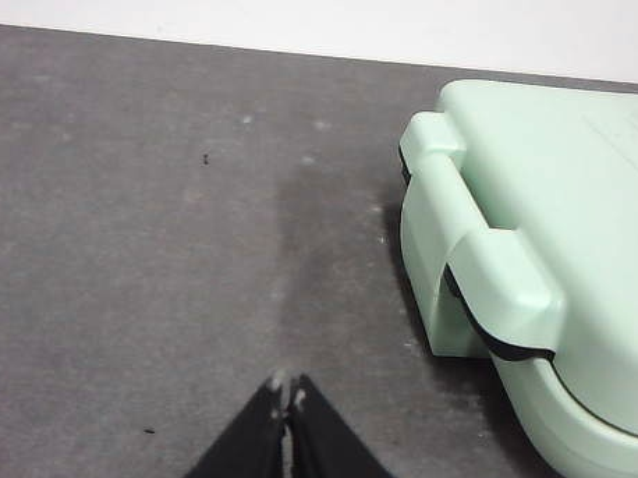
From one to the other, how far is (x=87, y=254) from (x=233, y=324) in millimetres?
95

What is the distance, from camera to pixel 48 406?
9.92 inches

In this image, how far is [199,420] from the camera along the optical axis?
0.257 m

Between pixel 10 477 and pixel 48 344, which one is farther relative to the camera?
pixel 48 344

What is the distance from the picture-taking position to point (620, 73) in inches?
29.22

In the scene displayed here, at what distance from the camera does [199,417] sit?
25.9 cm

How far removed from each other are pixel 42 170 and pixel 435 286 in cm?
27.1

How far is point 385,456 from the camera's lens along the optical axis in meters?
0.256

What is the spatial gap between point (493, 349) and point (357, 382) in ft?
0.247

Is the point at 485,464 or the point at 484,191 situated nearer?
the point at 485,464

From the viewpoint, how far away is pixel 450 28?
2.289 ft

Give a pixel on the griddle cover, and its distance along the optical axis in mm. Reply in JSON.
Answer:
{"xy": [584, 232], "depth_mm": 248}

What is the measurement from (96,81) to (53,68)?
46 mm

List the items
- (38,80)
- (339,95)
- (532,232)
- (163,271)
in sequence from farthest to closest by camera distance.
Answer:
(339,95)
(38,80)
(163,271)
(532,232)

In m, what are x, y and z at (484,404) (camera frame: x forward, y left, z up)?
(0.288, -0.074, -0.075)

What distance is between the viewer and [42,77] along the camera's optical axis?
53.9cm

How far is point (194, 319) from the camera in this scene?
0.308m

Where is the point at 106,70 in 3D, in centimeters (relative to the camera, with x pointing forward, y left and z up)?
(57.5, 19.5, 15.5)
